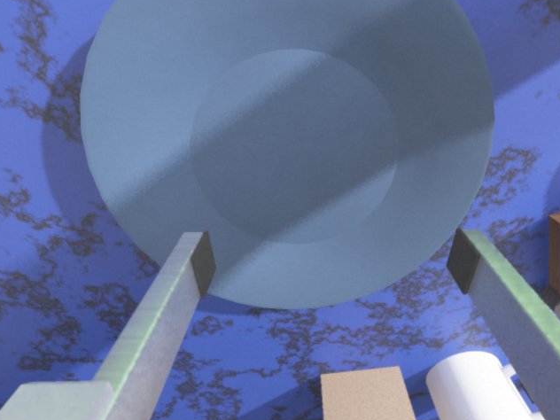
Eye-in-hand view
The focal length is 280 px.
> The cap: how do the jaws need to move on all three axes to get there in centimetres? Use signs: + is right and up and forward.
22.5, -14.3, 8.5
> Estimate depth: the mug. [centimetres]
29.3
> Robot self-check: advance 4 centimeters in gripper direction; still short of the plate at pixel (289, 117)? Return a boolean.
True
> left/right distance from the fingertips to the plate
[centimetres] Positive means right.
-2.3
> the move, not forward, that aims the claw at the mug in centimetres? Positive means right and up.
16.2, -24.4
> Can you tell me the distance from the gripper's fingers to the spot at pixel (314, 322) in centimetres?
20.0
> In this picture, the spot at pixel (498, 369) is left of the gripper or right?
right
